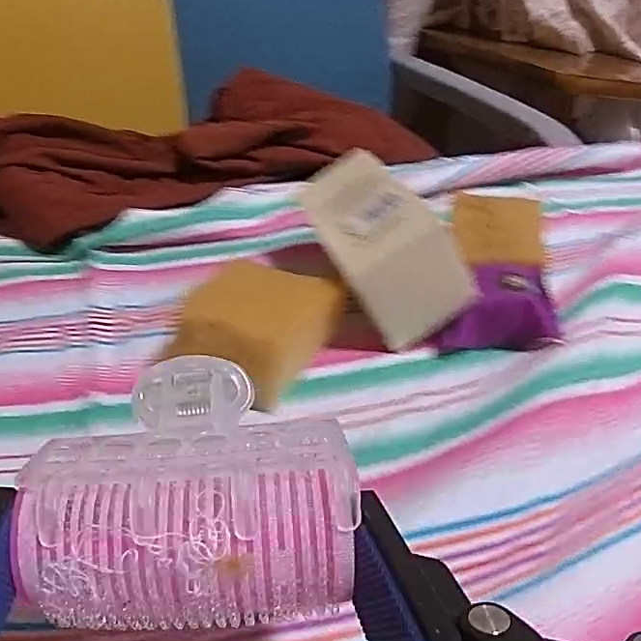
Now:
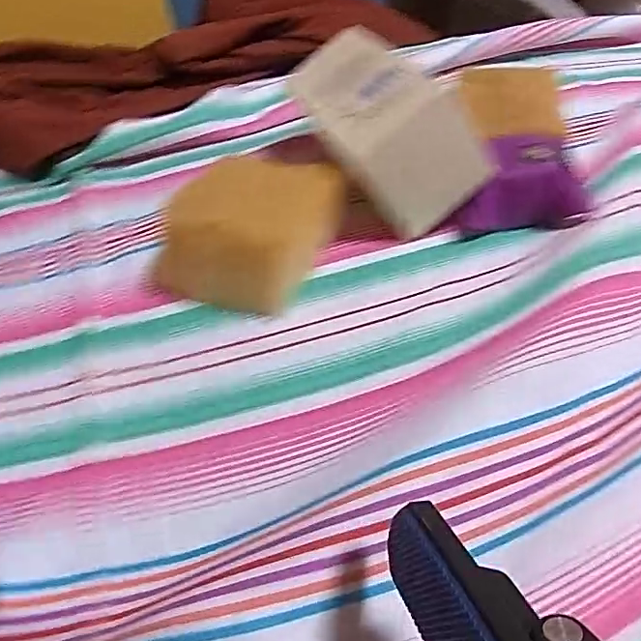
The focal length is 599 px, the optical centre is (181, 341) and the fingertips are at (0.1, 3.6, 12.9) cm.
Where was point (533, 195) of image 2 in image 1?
[508, 320]
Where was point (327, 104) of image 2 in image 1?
[330, 221]
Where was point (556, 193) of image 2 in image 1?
[530, 318]
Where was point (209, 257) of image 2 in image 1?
[210, 351]
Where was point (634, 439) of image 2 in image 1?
[575, 541]
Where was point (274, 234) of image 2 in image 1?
[271, 337]
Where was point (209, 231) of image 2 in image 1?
[212, 329]
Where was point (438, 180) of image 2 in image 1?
[424, 301]
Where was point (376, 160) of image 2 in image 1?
[370, 278]
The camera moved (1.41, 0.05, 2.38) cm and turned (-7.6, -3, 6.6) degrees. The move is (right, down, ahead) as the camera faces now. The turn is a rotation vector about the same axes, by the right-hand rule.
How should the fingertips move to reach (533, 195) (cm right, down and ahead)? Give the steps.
In image 1: (508, 320)
Lens distortion: too large to triangulate
Depth by eye ≈ 21.3 cm
Right of the camera ≈ 14.7 cm
Down from the camera ≈ -6.1 cm
Offset = (right, down, depth) - fingertips = (14.7, -6.1, 21.3) - (0.1, 3.6, 12.9) = (14.6, -9.7, 8.4) cm
Would the fingertips close on that exact spot? no
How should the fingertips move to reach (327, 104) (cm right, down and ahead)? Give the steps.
In image 1: (330, 221)
Lens distortion: too large to triangulate
Depth by eye ≈ 23.9 cm
Right of the camera ≈ 6.3 cm
Down from the camera ≈ -10.2 cm
Offset = (right, down, depth) - fingertips = (6.3, -10.2, 23.9) - (0.1, 3.6, 12.9) = (6.2, -13.8, 11.0) cm
Would the fingertips close on that exact spot? no
